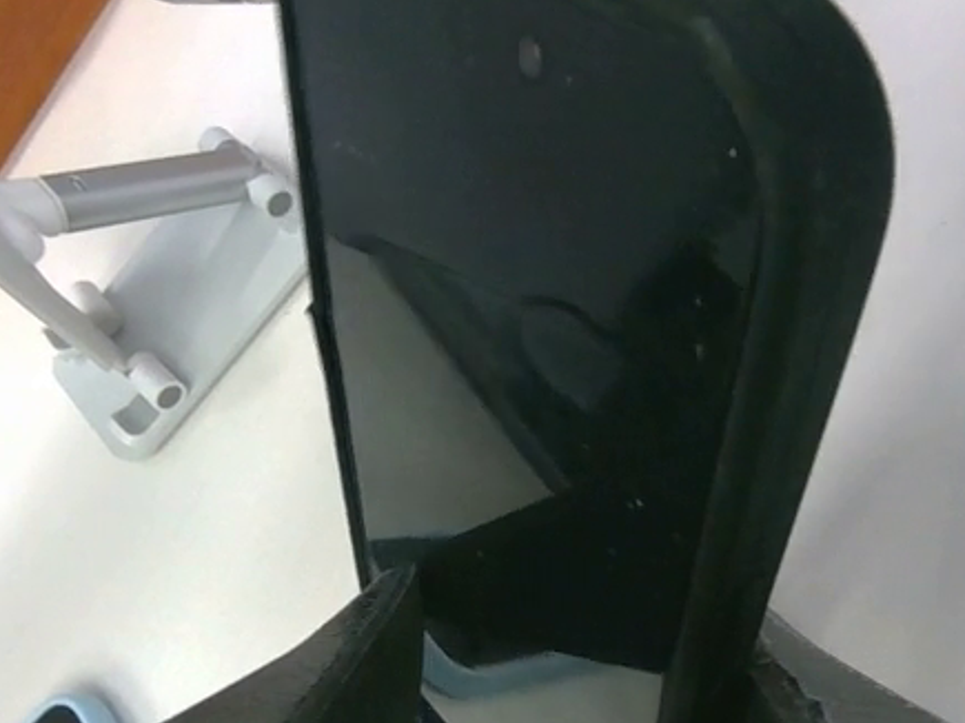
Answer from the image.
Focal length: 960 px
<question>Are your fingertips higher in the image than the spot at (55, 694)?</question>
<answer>Yes.</answer>
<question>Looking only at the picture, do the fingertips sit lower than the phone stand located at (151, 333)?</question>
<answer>Yes.</answer>
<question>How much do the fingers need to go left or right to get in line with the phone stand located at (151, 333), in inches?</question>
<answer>Something like 5.8 inches to the left.</answer>
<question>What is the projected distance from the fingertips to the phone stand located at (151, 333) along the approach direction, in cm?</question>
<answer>Around 17.5 centimetres forward.</answer>
